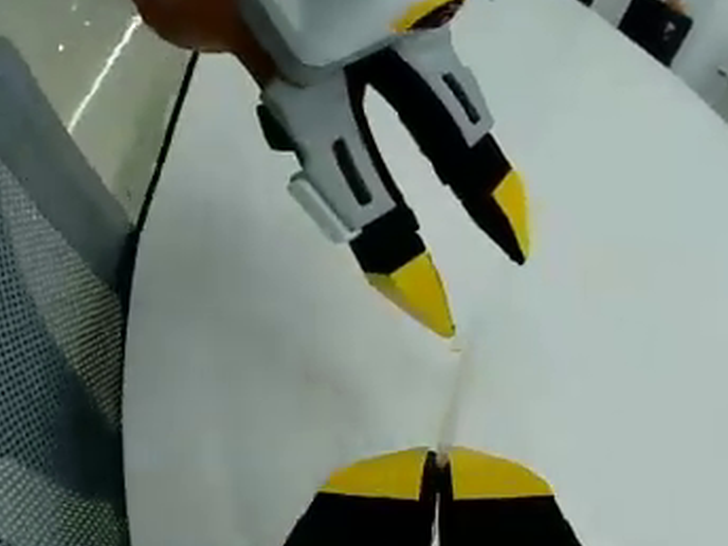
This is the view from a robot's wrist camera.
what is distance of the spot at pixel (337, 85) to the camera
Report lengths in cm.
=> 16.3
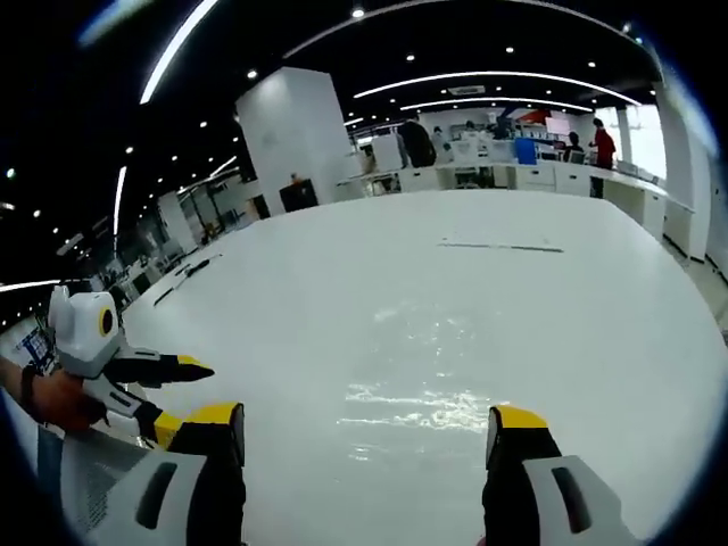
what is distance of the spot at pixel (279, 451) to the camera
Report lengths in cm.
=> 19.3
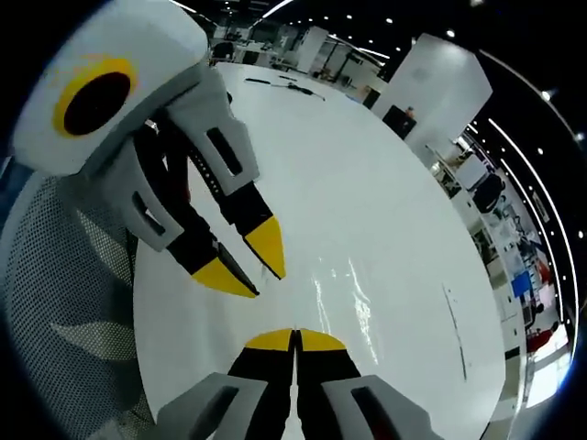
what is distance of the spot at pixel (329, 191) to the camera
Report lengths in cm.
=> 37.0
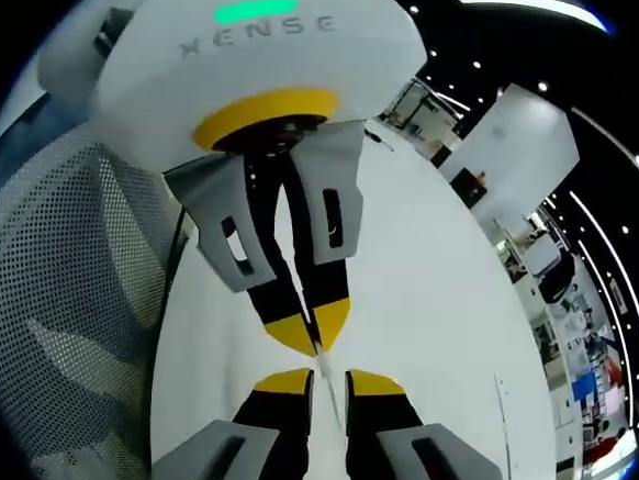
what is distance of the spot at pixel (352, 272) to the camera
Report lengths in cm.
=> 32.7
